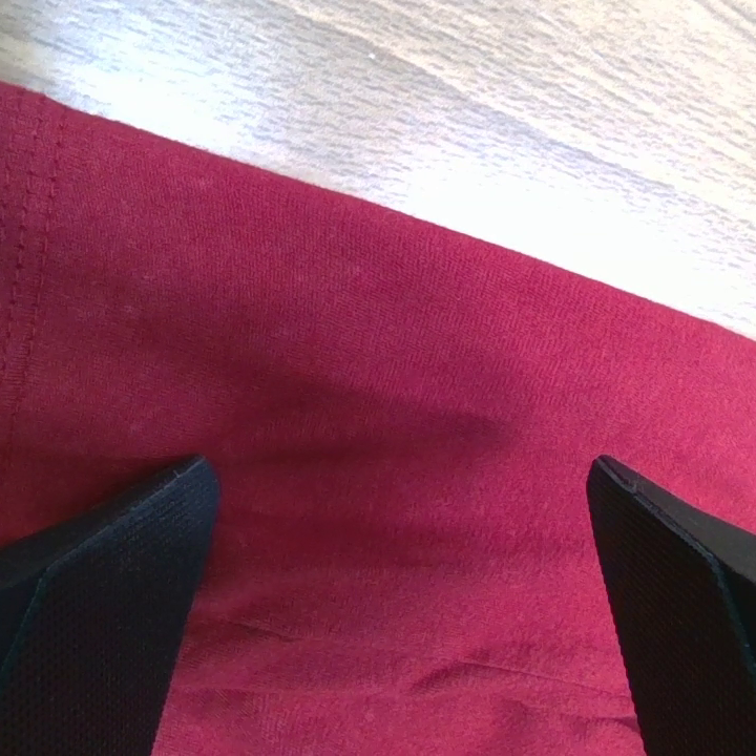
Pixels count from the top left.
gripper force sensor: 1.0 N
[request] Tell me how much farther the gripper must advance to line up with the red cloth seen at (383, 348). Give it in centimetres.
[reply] About 2.6 centimeters, forward only.
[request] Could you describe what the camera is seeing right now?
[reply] A piece of deep red fabric with a few soft wrinkles lies across a pale, wood-look surface. Two dark gripper fingers reach in from the lower left and lower right, and bright light washes out part of the surface near the fabric's edge.
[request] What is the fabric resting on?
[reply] The fabric is resting on a light surface that looks like wood.
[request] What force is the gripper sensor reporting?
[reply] The gripper force sensor is reporting 1.0 N.
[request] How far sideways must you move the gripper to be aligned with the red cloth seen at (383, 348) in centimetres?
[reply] 0.4 centimeters to the left to line up with the red cloth seen at (383, 348).
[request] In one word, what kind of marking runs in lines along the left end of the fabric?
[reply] Stitching
